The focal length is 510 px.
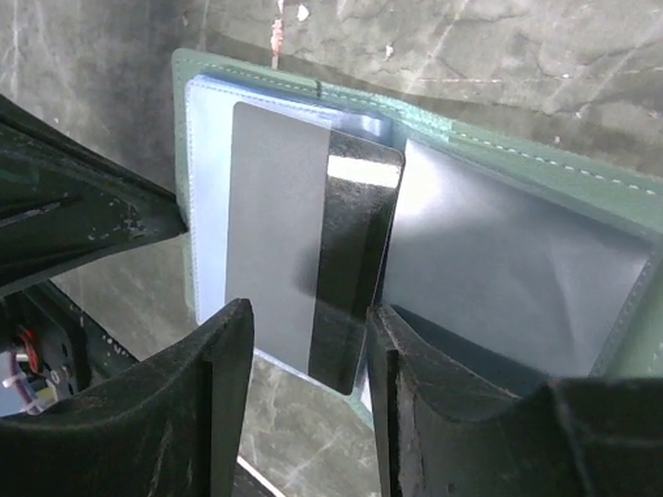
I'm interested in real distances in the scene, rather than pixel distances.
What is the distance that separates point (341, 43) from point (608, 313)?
0.094 m

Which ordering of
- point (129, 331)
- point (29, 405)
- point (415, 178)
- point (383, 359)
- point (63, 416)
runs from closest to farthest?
point (63, 416) → point (383, 359) → point (415, 178) → point (129, 331) → point (29, 405)

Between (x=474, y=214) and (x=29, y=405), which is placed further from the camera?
(x=29, y=405)

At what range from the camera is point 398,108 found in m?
0.132

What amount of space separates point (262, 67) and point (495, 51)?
0.074m

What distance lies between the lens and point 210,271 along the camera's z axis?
184 mm

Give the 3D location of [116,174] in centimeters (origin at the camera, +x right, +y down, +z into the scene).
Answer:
(-7.4, -2.6, 17.7)

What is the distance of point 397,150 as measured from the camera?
0.127m

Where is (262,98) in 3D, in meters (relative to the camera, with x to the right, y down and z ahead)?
(-0.019, -0.042, 0.142)

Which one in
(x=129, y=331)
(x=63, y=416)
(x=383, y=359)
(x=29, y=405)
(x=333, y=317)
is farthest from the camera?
(x=29, y=405)

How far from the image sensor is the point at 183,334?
243mm

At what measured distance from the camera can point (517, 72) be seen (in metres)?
0.112

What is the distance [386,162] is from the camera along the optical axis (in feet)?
0.421

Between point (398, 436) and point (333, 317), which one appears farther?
point (333, 317)

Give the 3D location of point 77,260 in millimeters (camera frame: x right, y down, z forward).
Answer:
(-90, 4, 180)

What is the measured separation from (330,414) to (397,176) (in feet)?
0.334

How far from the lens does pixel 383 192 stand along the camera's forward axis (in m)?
0.132

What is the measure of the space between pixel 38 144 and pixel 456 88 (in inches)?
5.13

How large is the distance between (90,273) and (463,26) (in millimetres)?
249

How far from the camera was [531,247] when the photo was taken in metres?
0.114

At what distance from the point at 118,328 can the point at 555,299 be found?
0.246 metres

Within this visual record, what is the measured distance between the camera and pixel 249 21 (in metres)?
0.157

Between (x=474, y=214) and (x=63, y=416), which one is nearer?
(x=63, y=416)
